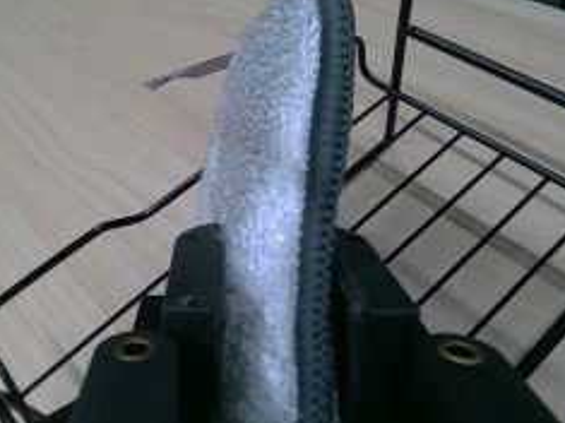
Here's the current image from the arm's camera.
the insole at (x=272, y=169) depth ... 3.6 inches
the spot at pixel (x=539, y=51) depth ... 11.4 inches
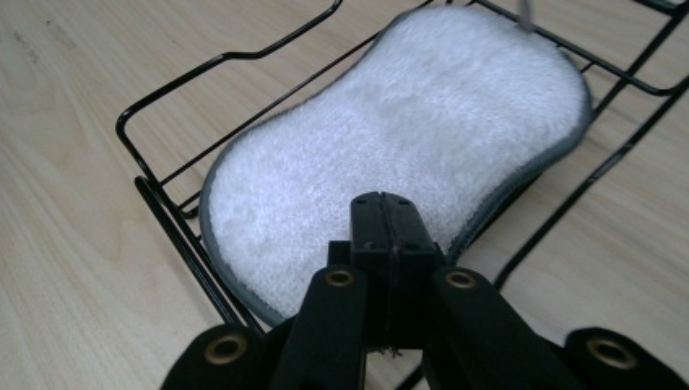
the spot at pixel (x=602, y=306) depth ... 5.7 inches
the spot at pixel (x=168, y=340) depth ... 6.1 inches
